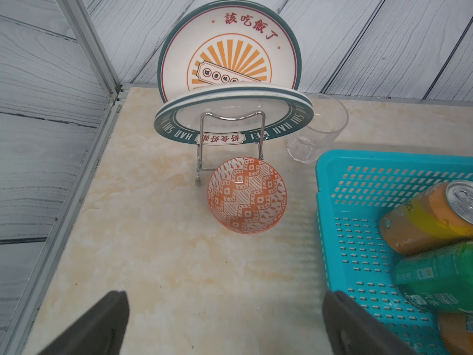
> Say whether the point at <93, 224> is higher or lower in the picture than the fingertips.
Higher
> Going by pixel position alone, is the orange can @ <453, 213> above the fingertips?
Yes
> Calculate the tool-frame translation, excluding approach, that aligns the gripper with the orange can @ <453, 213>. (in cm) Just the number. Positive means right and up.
(25.6, -5.0)
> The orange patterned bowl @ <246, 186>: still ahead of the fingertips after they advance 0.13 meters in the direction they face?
Yes
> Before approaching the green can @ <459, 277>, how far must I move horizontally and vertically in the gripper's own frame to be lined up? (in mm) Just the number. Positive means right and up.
(246, -96)
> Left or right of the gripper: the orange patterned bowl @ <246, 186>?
right
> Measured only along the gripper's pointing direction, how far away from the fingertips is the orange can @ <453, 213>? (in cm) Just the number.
12.8
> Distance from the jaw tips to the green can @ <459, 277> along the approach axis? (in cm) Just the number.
8.7
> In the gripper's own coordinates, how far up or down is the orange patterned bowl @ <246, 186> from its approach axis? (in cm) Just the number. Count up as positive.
-8.8
